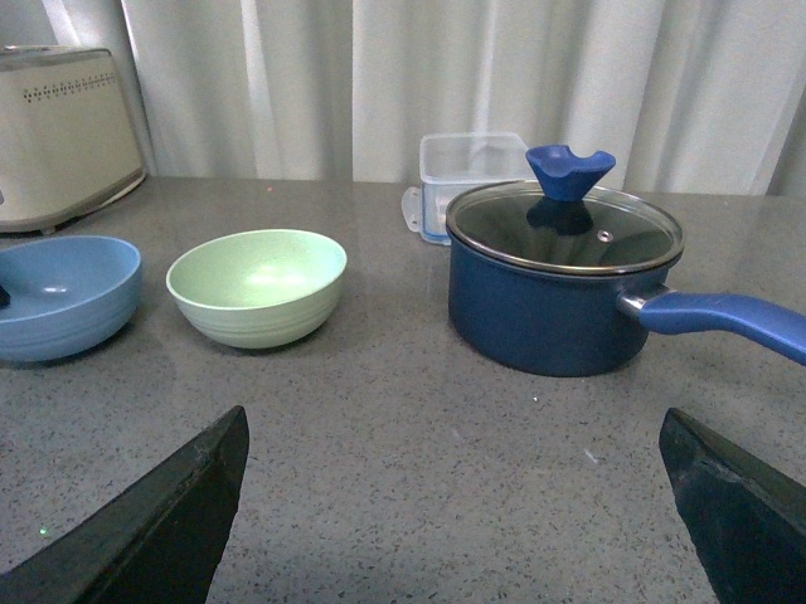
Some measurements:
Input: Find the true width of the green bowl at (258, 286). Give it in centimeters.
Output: 12.0 centimeters
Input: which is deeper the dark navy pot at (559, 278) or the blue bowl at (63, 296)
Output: the blue bowl
